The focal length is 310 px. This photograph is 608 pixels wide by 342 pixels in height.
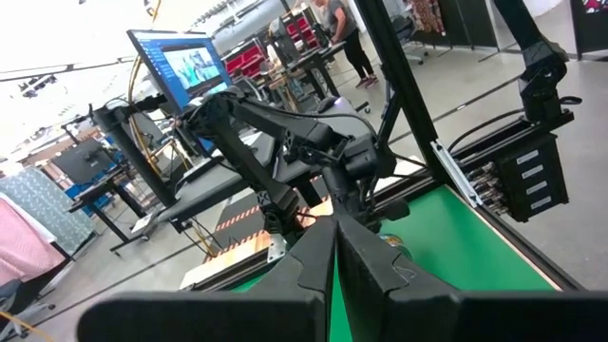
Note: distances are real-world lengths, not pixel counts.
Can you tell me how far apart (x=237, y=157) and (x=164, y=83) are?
18.10 inches

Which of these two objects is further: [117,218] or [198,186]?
[117,218]

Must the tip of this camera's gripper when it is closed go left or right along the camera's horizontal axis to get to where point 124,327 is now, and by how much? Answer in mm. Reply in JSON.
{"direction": "left", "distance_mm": 31}

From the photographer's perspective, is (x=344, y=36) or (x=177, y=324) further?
(x=344, y=36)

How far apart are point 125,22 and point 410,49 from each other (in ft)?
13.850

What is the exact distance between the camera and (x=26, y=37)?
3139mm

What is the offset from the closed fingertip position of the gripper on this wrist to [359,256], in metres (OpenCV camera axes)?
(0.003, 0.001, -0.035)

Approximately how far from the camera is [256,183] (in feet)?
2.169

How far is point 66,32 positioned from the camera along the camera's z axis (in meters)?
3.411

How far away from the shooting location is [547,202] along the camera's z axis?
0.677 meters

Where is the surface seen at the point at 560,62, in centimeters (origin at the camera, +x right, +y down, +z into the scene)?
(46.4, -20.5, 55.8)

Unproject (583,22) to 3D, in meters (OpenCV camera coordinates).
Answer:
(2.054, -1.123, 2.264)

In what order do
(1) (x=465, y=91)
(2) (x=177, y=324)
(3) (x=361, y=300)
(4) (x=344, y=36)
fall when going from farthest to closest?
(4) (x=344, y=36), (1) (x=465, y=91), (3) (x=361, y=300), (2) (x=177, y=324)

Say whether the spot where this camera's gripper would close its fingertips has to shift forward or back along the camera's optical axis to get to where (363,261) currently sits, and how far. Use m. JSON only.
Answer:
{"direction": "back", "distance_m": 0.039}

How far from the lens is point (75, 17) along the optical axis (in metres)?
3.392

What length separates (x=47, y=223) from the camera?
4755 mm

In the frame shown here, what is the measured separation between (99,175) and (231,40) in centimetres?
273.5

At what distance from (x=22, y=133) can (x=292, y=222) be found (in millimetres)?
5315

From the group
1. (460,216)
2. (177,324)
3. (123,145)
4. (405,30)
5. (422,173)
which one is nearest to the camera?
(177,324)

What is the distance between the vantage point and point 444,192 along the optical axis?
0.638 meters

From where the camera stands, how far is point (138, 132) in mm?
1073

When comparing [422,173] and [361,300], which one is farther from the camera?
[422,173]

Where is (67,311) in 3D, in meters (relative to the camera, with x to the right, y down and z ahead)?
(-2.748, 1.581, 3.502)

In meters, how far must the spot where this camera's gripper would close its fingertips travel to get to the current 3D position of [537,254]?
0.455

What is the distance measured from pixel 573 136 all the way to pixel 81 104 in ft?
17.897

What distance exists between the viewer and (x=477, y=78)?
3085 millimetres

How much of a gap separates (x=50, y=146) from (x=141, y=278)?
2766 mm
